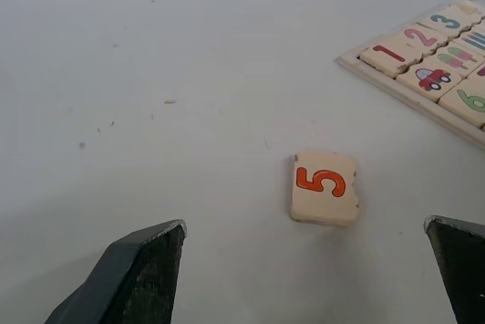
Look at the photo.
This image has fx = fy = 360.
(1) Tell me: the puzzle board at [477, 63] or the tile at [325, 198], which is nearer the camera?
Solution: The tile
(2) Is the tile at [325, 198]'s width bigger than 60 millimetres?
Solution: No
